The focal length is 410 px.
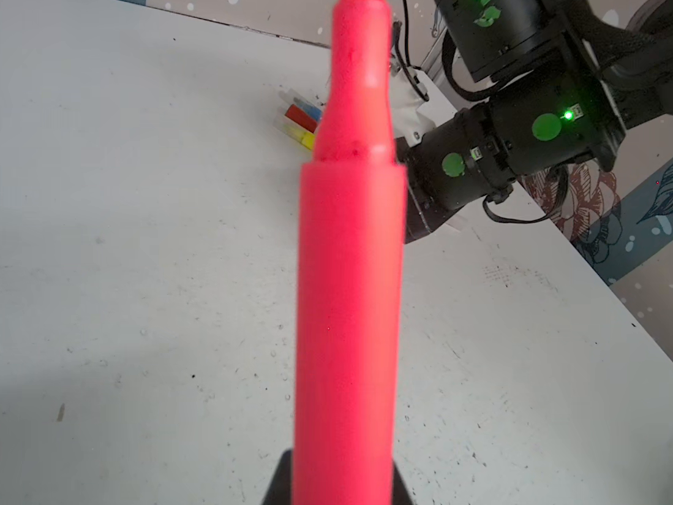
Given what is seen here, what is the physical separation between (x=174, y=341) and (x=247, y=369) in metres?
0.049

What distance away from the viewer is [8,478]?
7.49 inches

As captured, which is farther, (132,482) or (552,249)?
(552,249)

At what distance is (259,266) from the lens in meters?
0.329

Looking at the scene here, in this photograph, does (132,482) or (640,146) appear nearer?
(132,482)

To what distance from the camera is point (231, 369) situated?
26.9cm

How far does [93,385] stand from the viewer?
228 millimetres

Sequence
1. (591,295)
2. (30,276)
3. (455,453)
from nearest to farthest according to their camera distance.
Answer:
(30,276)
(455,453)
(591,295)

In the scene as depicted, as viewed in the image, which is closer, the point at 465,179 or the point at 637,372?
the point at 465,179

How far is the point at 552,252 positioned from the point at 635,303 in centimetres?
18.1

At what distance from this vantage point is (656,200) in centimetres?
60.8

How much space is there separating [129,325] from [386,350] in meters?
0.241

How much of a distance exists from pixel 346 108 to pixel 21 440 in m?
0.234

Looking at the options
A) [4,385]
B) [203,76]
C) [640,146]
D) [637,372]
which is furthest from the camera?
[640,146]

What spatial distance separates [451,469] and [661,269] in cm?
52.0

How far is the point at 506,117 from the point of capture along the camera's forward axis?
0.253 m

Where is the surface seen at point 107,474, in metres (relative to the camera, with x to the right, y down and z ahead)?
(-0.113, 0.101, 0.208)

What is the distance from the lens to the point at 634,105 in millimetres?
215

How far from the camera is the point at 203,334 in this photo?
27.4 centimetres

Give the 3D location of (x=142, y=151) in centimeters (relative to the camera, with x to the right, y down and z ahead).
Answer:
(-16.1, -7.9, 34.0)

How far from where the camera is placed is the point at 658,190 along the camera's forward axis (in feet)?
1.978

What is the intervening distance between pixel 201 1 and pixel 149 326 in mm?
464

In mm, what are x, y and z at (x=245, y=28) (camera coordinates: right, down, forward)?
(-136, -314, 602)
